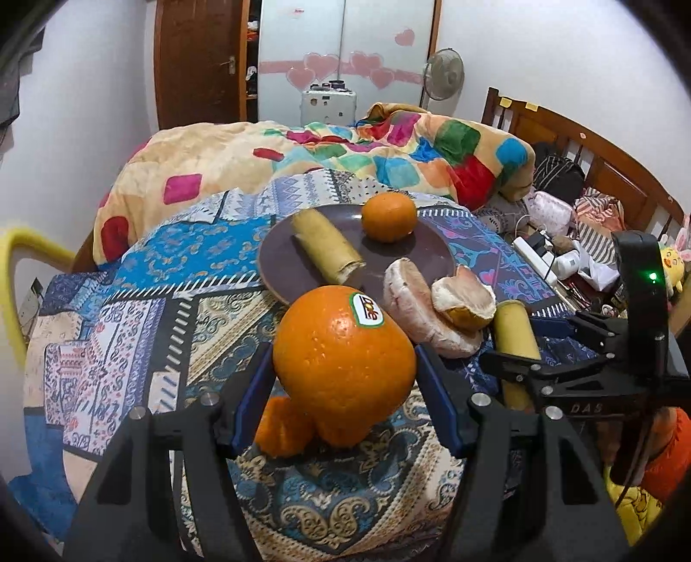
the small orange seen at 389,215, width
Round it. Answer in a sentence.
I'd say 6 cm.

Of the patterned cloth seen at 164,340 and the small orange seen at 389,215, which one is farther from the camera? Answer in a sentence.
The small orange is the more distant one.

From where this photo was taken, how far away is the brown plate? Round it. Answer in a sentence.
That's 24 cm.

